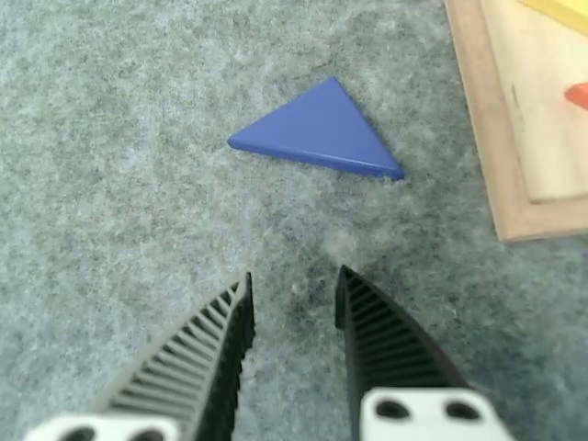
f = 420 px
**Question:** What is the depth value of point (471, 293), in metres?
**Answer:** Maybe 0.144 m.

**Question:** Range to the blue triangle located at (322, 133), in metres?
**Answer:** I'd say 0.161 m.

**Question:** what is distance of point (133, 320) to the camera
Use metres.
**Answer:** I'd estimate 0.162 m.

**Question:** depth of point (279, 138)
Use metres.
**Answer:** Roughly 0.164 m from the viewpoint.

